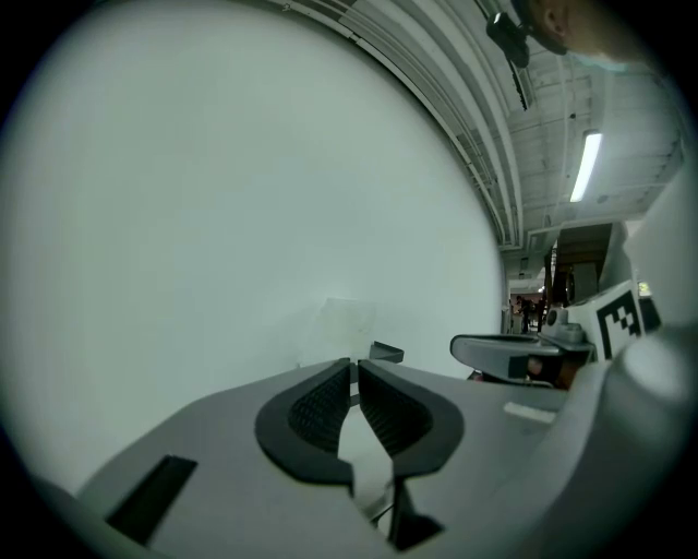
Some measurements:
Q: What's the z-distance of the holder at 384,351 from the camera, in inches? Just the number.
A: 13.0
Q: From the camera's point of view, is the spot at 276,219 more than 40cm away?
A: no
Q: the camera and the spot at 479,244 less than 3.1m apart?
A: yes
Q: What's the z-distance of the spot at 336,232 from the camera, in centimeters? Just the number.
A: 35.3
